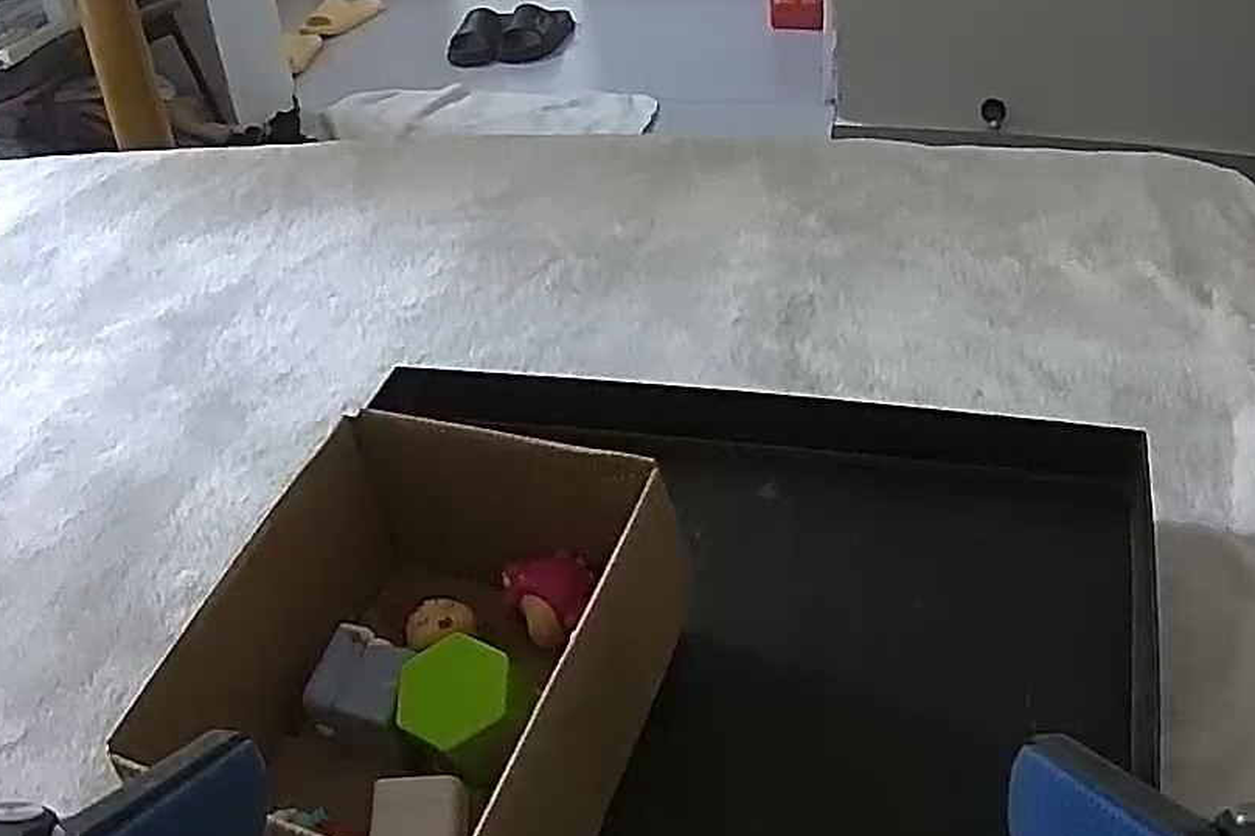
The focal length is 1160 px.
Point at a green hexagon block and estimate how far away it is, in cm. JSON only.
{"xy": [451, 693], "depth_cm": 42.9}
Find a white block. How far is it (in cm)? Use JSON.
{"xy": [417, 816], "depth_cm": 41.6}
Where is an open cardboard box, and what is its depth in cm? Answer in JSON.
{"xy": [601, 665], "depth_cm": 40.4}
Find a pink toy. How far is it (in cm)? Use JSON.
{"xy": [545, 591], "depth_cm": 48.3}
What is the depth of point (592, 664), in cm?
40.0
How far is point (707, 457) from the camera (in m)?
0.592
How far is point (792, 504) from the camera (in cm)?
56.2
